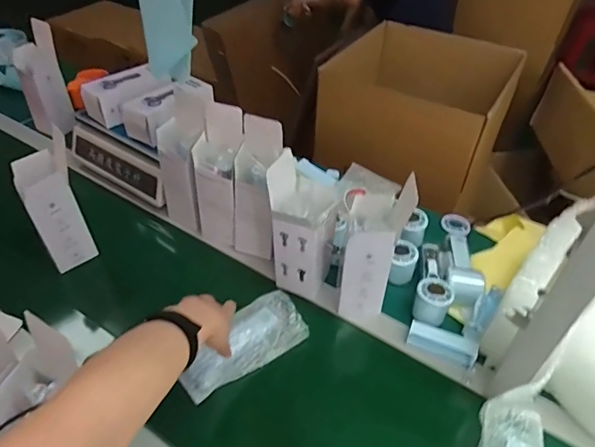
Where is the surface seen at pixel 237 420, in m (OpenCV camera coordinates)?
(-0.091, 0.301, 0.694)

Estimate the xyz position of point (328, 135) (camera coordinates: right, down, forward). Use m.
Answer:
(0.077, -0.219, 1.130)

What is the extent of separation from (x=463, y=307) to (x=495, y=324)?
0.092 m

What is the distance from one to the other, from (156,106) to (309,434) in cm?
64.7

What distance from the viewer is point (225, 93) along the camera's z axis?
5.810ft

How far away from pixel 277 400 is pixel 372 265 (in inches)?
10.81

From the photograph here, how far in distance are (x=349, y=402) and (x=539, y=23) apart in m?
1.474

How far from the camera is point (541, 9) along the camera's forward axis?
154.2 centimetres

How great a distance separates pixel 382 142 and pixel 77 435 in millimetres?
1020

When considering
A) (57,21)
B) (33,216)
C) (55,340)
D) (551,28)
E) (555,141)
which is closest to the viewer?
(55,340)

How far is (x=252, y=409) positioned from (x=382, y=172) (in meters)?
0.711

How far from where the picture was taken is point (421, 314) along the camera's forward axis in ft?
2.379

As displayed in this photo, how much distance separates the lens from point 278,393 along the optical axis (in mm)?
730

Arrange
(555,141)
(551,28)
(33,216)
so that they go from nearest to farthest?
(33,216) < (555,141) < (551,28)

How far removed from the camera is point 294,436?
74.7cm

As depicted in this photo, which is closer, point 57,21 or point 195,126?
point 195,126

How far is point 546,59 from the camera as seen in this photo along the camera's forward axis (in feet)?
5.326

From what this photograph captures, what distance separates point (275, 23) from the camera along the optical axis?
1750 mm

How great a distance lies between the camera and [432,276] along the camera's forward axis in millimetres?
748

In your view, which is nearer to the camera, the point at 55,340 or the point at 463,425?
the point at 55,340

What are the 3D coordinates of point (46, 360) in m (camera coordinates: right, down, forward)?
(-0.260, 0.142, 0.469)

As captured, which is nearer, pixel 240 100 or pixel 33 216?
pixel 33 216

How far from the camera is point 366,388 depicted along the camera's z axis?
79.5cm
